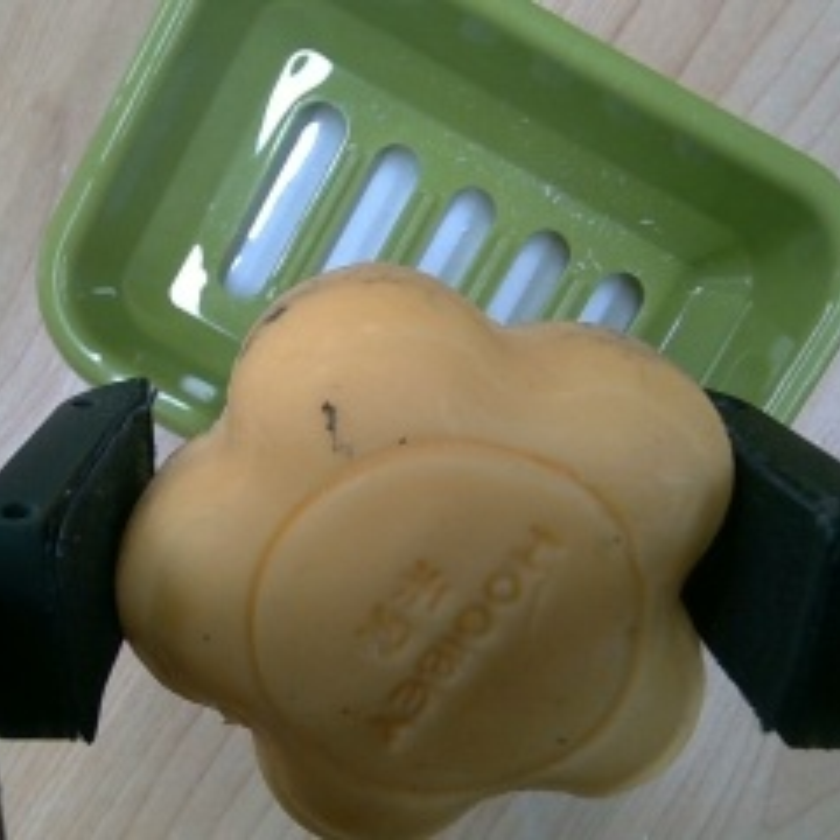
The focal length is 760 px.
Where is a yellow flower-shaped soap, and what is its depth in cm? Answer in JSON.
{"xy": [418, 537], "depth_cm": 6.0}
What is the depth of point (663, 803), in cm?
17.3
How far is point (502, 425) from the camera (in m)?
0.061
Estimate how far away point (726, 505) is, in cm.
7.0
